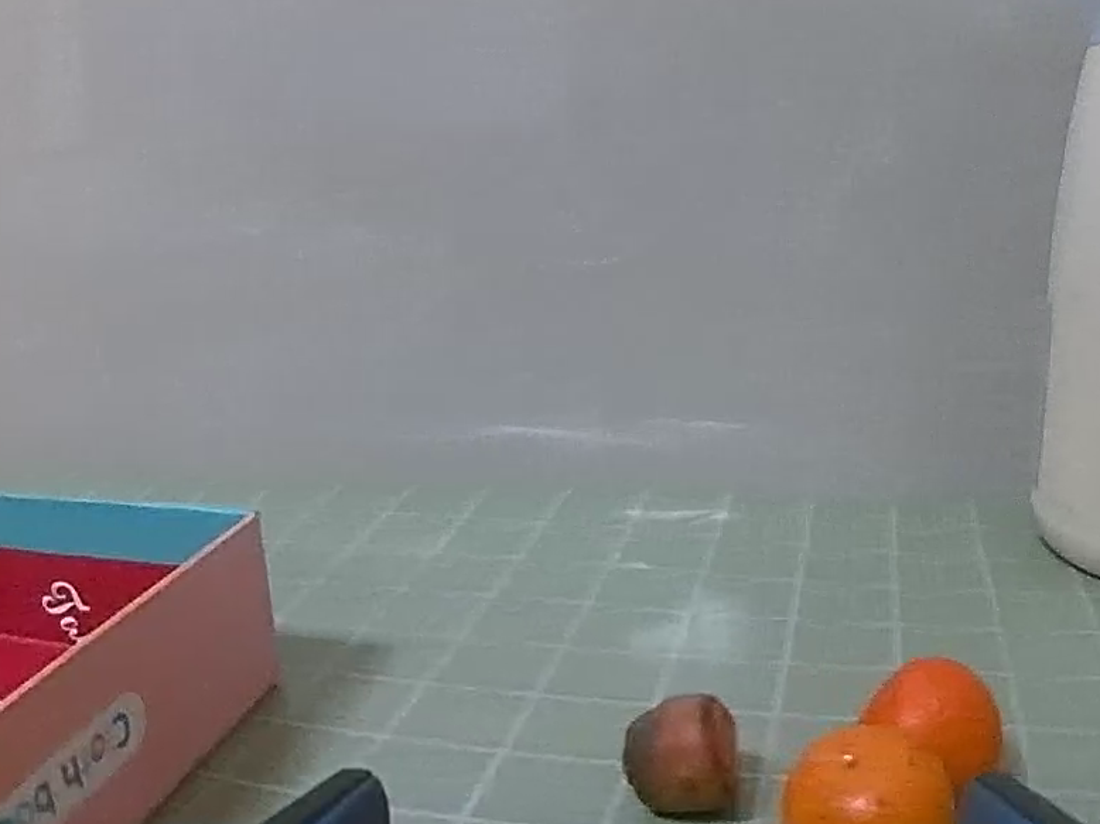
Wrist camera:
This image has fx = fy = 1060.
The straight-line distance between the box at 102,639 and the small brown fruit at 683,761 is 0.144 metres.
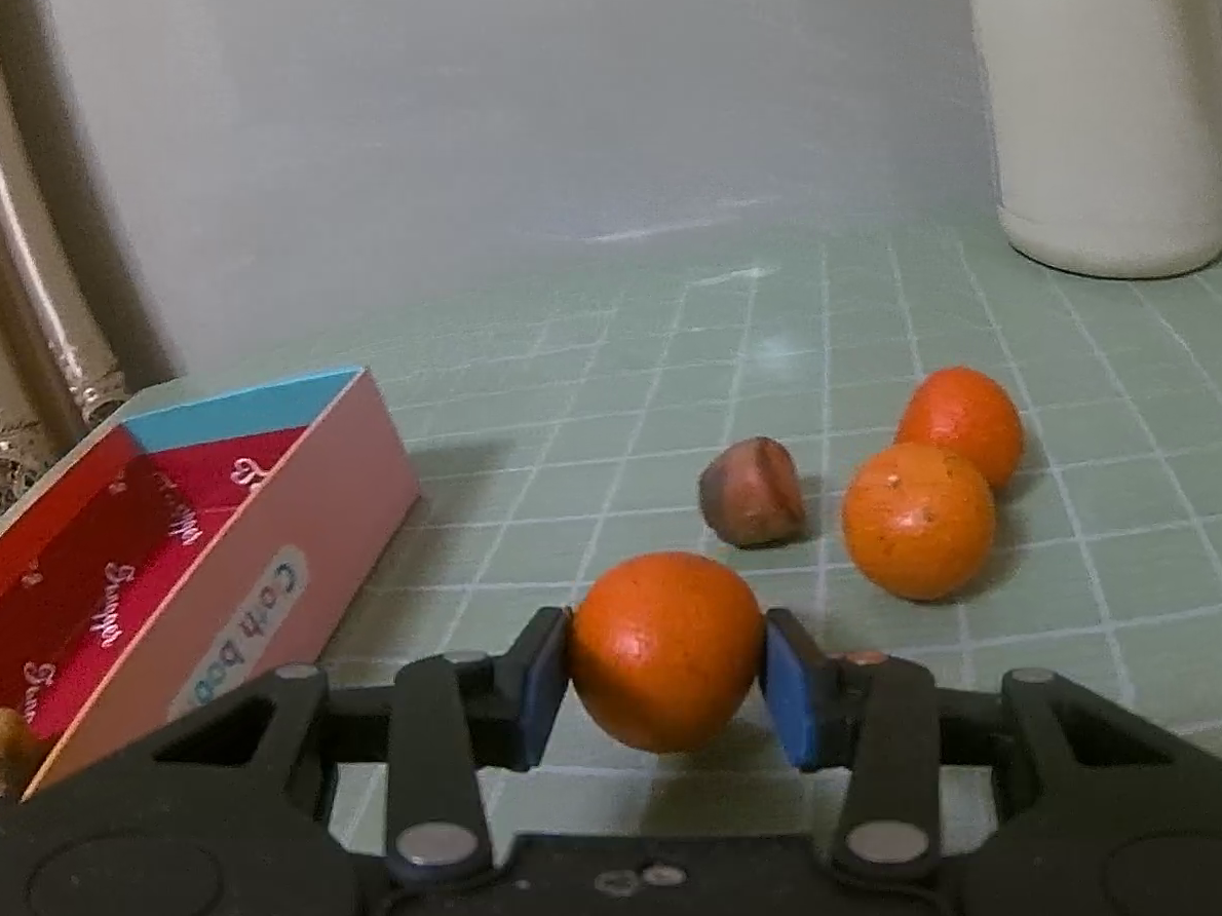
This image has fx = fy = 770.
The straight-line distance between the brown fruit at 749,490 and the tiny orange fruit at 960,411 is 0.062 metres.
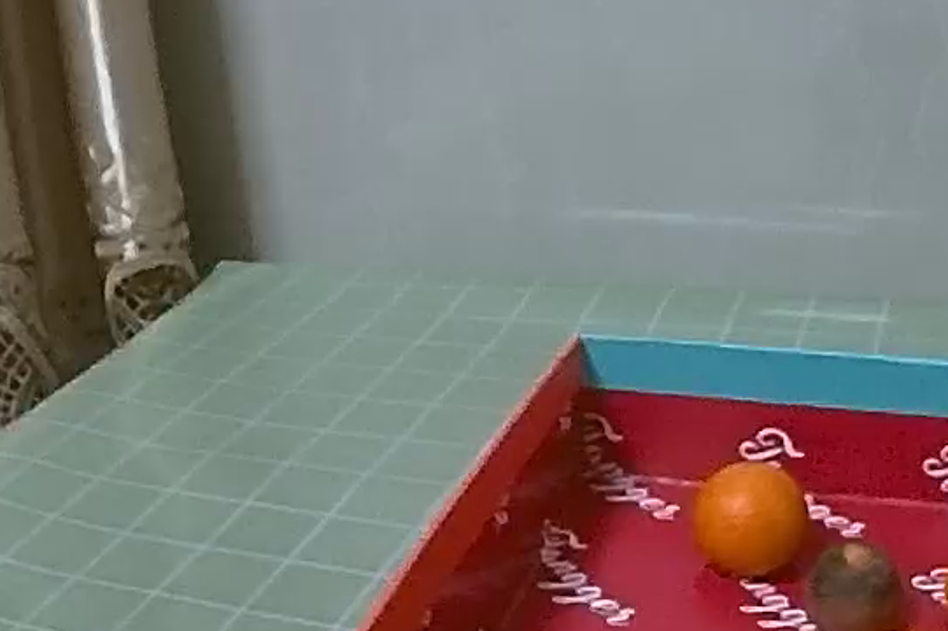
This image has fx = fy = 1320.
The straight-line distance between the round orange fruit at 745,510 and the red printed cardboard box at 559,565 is 0.070 metres.
